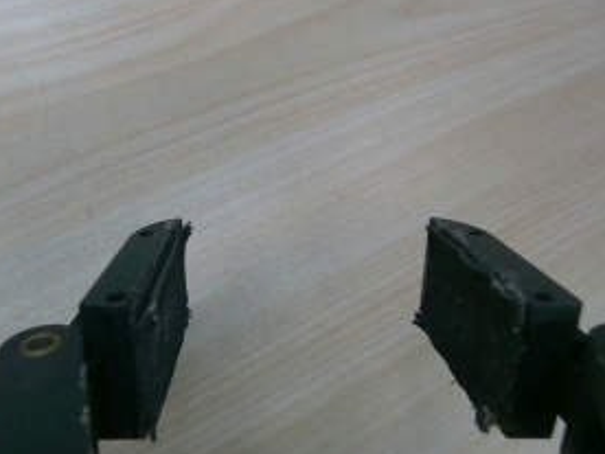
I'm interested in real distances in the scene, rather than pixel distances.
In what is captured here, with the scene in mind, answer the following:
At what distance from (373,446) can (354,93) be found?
0.12 meters

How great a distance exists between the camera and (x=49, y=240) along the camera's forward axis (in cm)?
13.9

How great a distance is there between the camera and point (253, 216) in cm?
15.8

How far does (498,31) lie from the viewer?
22.2cm

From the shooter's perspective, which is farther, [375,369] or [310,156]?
[310,156]

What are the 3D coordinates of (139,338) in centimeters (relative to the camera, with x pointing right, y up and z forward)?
(-2.5, -1.7, 7.1)

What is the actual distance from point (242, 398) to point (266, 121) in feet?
0.31

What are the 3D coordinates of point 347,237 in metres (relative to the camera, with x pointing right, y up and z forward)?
(0.015, -0.004, 0.164)

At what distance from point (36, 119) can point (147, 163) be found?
0.132 feet

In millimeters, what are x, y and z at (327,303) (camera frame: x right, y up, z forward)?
(8, -24, 153)

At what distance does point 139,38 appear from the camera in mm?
174

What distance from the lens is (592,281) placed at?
18.0cm

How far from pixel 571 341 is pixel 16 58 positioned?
18.1 cm

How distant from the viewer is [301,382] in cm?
14.2

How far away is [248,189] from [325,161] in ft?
0.10

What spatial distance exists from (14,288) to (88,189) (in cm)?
3.7

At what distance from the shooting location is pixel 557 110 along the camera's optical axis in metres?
0.21

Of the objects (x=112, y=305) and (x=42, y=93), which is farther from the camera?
(x=42, y=93)

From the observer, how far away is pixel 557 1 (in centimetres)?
24.0

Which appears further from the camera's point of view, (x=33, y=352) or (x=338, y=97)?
(x=338, y=97)

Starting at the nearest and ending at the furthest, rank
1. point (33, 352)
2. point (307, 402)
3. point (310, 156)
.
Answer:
1. point (33, 352)
2. point (307, 402)
3. point (310, 156)

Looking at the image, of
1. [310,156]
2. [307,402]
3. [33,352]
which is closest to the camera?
[33,352]

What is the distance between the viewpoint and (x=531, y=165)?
19.5 centimetres
